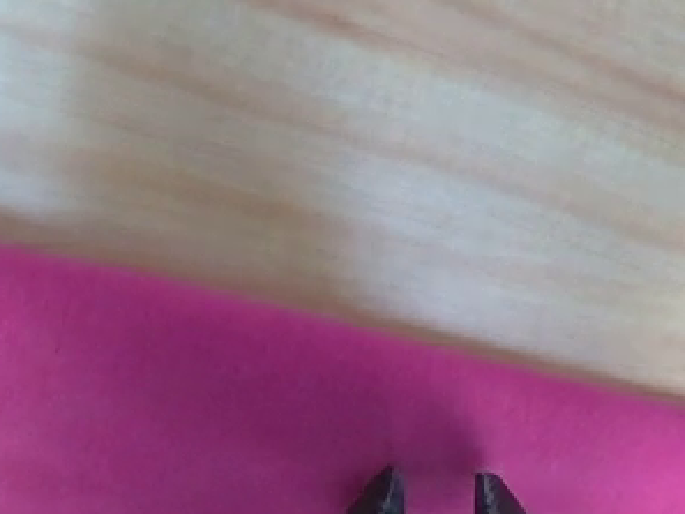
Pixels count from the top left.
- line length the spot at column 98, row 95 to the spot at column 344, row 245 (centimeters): 3.9
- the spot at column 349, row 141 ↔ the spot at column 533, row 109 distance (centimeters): 2.8
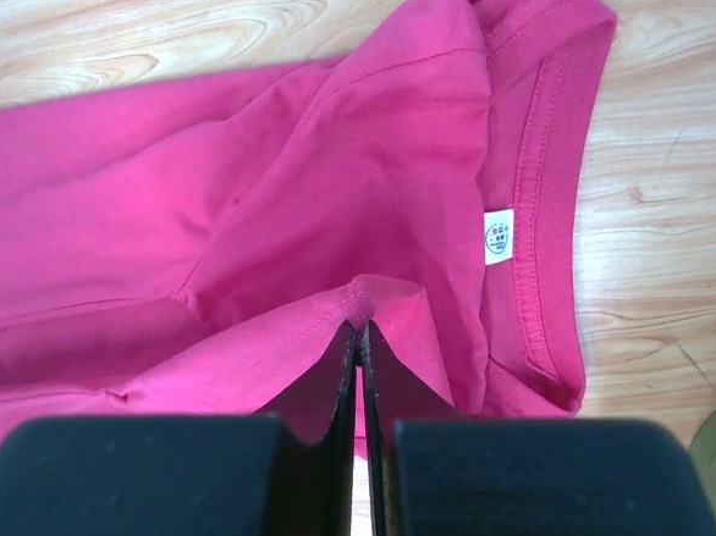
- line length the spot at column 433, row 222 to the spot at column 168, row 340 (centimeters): 17.1
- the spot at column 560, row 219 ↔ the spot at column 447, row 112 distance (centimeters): 7.7
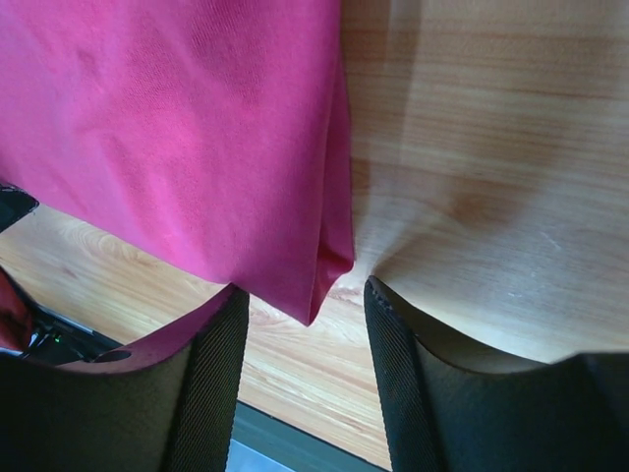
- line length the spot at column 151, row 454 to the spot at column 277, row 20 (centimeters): 9.0
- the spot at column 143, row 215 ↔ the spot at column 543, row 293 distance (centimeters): 14.6
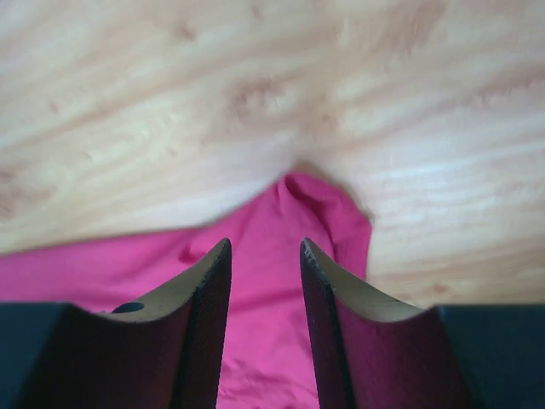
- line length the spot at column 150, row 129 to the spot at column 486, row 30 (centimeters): 25.2
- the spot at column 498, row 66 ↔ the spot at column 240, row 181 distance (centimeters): 19.4
